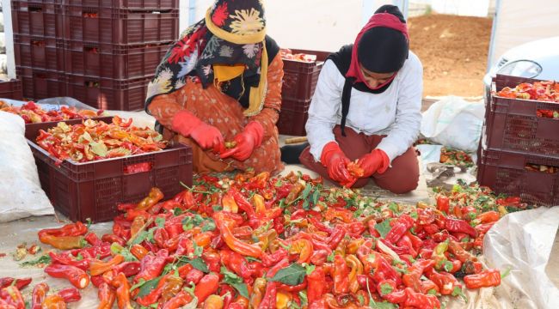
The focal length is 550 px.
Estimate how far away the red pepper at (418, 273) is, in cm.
255.9
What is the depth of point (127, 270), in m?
2.67
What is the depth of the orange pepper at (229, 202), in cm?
319.5
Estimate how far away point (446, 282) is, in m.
2.65
